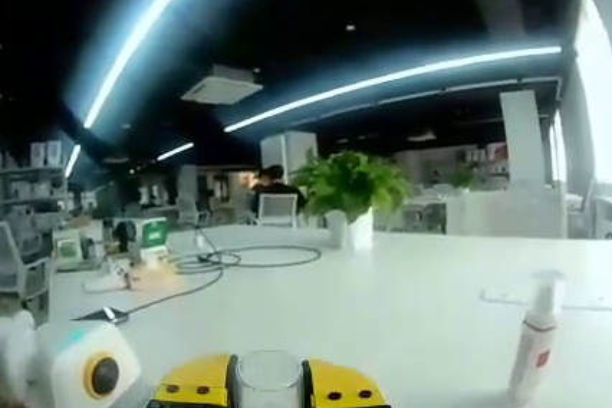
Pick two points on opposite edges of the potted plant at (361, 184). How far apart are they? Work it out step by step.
Physical size ~ 24.7 cm
Edges: (325, 216), (387, 162)
Size in the image = sqrt((387 - 325)**2 + (216 - 162)**2) = 82 px
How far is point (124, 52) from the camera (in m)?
2.37
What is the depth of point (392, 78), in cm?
330.3
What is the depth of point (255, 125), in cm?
477.0
